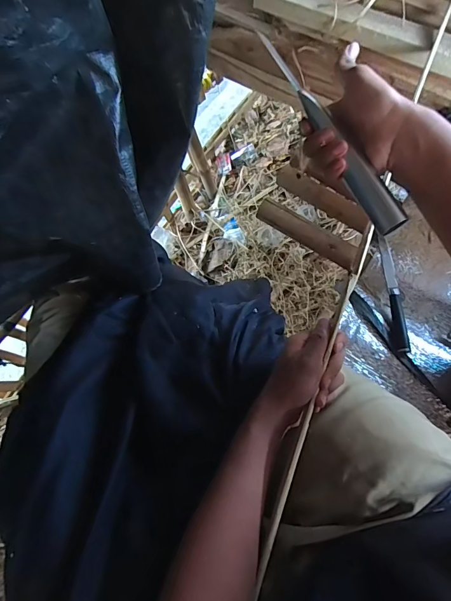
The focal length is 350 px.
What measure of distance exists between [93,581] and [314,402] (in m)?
0.297

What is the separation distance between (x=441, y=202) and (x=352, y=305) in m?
0.272

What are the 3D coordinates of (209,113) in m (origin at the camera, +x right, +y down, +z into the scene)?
(-0.066, -0.795, 1.509)

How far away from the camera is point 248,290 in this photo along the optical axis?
645 mm

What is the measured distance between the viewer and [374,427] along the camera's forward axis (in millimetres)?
396

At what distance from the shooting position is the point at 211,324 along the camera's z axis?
51.8cm

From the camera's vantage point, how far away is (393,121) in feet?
1.091

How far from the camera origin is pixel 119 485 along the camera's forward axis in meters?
0.426

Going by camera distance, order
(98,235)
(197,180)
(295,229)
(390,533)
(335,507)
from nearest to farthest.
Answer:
(390,533) < (335,507) < (98,235) < (295,229) < (197,180)

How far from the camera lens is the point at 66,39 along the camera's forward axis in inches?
13.46

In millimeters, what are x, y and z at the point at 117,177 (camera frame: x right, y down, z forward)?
(-142, -161, 465)

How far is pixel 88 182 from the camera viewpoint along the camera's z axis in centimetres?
46.6

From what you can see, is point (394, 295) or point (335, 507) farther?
point (394, 295)

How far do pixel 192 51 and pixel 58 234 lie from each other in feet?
0.934

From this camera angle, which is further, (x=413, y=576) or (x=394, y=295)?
(x=394, y=295)

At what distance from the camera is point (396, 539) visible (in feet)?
0.993

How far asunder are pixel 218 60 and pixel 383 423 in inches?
27.44

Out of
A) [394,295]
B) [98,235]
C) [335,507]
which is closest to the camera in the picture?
[335,507]

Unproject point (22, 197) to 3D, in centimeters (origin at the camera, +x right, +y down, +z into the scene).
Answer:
(-26.2, -13.2, 45.8)

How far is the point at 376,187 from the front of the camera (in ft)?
1.169

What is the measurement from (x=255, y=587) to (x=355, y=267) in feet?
1.151

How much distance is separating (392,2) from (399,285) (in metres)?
0.436

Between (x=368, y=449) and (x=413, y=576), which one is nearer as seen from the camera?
(x=413, y=576)
